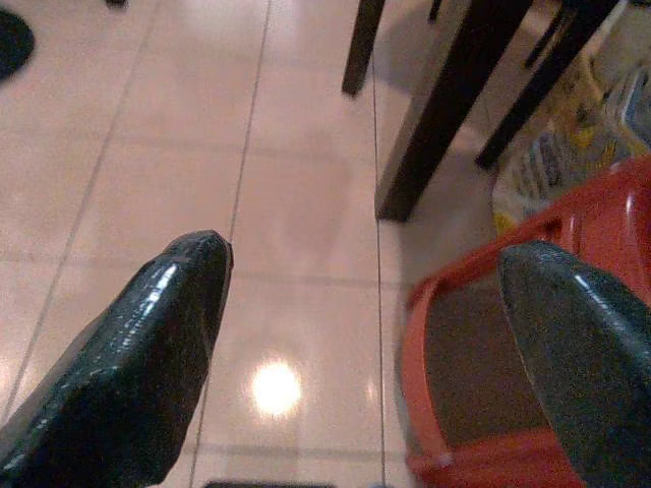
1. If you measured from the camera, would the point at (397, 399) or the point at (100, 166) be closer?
the point at (397, 399)
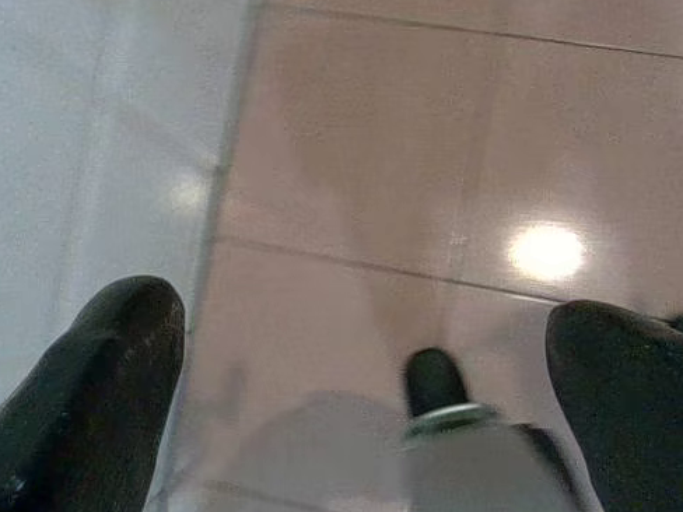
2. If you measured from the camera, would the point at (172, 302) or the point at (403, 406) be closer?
the point at (172, 302)
